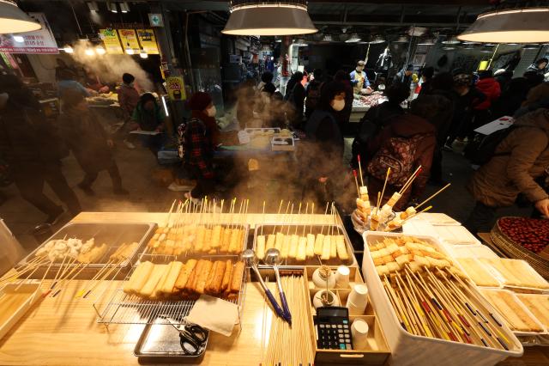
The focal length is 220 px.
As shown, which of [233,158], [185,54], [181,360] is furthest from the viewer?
[185,54]

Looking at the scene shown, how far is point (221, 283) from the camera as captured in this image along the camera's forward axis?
184 cm

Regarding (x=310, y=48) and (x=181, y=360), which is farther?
(x=310, y=48)

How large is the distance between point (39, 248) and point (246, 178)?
3950 mm

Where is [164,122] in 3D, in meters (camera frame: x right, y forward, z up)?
(-3.22, 6.54, 1.77)

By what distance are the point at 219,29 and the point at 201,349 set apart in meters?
14.5

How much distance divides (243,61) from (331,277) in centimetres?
1805

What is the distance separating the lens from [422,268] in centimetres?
167

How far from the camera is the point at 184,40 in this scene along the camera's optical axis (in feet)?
22.8

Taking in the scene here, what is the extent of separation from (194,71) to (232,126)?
7.40 feet

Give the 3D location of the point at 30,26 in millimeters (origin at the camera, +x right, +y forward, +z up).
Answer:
(-2360, 2166, 1514)

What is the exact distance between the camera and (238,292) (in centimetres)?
180

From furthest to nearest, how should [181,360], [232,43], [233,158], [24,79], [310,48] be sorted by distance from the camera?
[310,48] > [232,43] > [24,79] > [233,158] > [181,360]

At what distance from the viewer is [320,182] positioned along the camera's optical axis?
178 inches

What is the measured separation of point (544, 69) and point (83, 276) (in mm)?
16275

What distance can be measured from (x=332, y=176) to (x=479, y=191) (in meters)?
2.24

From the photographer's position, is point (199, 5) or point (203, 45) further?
point (203, 45)

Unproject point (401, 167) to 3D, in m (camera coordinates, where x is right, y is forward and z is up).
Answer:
(1.75, 3.10, 0.21)

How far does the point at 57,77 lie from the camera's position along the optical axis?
874 centimetres

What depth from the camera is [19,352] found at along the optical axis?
156 cm

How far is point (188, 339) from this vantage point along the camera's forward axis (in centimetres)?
157

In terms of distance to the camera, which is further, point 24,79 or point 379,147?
point 24,79

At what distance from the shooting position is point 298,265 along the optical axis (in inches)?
80.9
